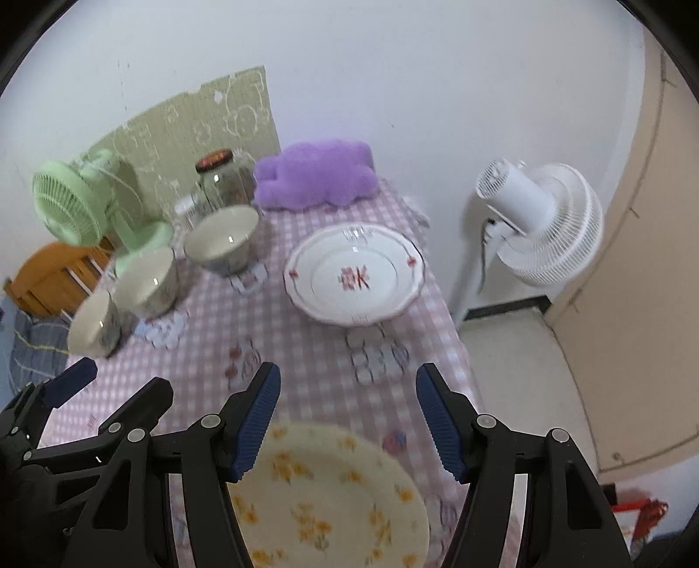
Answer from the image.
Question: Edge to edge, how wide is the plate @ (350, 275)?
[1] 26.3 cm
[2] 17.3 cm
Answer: [2]

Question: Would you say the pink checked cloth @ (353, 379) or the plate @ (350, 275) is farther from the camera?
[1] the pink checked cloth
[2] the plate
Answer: [2]

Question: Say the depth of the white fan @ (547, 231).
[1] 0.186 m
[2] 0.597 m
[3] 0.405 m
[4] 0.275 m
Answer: [3]

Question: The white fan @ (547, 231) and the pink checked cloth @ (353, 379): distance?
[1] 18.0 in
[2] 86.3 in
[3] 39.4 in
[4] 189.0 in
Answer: [1]

